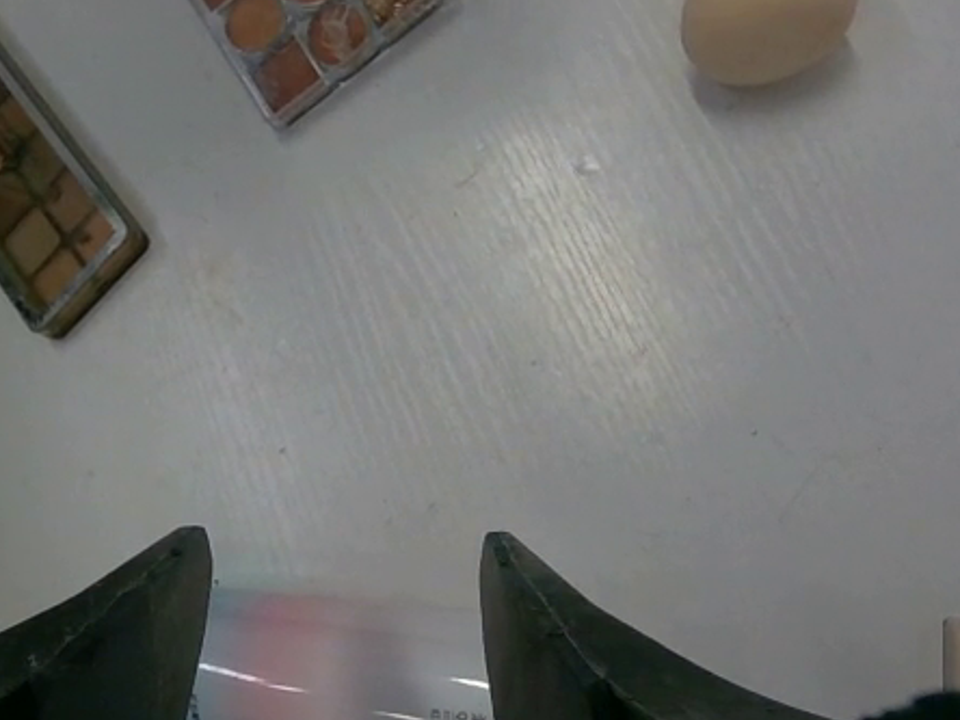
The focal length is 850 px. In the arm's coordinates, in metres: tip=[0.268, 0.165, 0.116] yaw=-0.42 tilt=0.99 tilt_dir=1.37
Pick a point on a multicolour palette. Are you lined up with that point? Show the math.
Multicolour palette: pixel (44, 221)
Where the gripper would land if it went straight down: (467, 539)
Error right in the picture: about -0.151 m
Error up in the picture: about 0.109 m
Picture right, in the arm's axes = (cos(yaw), sin(yaw)) = (cos(-0.42), sin(-0.42)) = (0.913, -0.408)
Picture up, in the arm's axes = (-sin(yaw), cos(yaw)) = (0.408, 0.913)
Move = error right * picture right + error up * picture up = -0.151 * (0.913, -0.408) + 0.109 * (0.408, 0.913) = (-0.093, 0.161) m
Goal = tip + move = (0.268, 0.165) + (-0.093, 0.161) = (0.175, 0.326) m
Length of the move = sqrt((-0.093)^2 + 0.161^2) = 0.186 m
Lined up (within 0.02 m)? 0.186 >= 0.02, so no
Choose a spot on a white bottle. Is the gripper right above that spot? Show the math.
White bottle: pixel (318, 677)
Where the gripper would land if it went straight down: (467, 539)
Error right in the picture: about -0.029 m
Error up in the picture: about -0.035 m
Picture right, in the arm's axes = (cos(yaw), sin(yaw)) = (cos(-0.42), sin(-0.42)) = (0.913, -0.408)
Picture up, in the arm's axes = (-sin(yaw), cos(yaw)) = (0.408, 0.913)
Move = error right * picture right + error up * picture up = -0.029 * (0.913, -0.408) + (-0.035) * (0.408, 0.913) = (-0.041, -0.020) m
Goal = tip + move = (0.268, 0.165) + (-0.041, -0.020) = (0.227, 0.145) m
Length of the move = sqrt((-0.041)^2 + (-0.020)^2) = 0.046 m
Lined up (within 0.02 m)? 0.046 >= 0.02, so no
